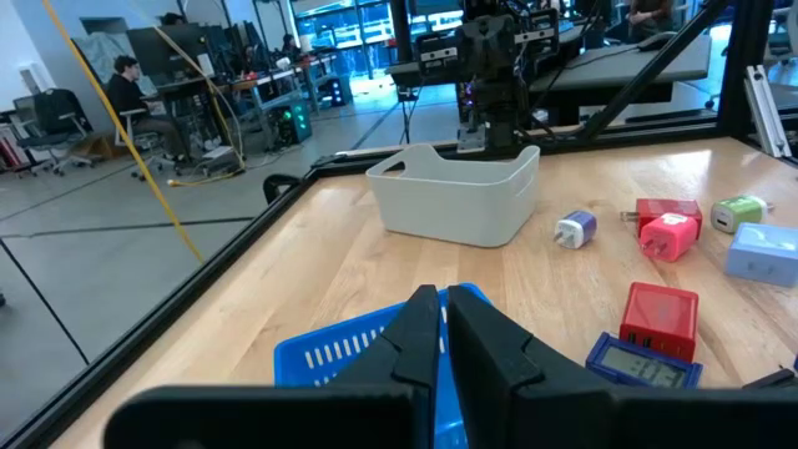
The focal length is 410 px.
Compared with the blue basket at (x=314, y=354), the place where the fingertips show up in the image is higher.
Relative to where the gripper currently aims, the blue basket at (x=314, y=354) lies 0.074 metres left and 0.132 metres down.
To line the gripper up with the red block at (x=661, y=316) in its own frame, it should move 0.178 metres right and 0.104 metres down.
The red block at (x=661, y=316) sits 0.258 metres from the gripper's fingertips.
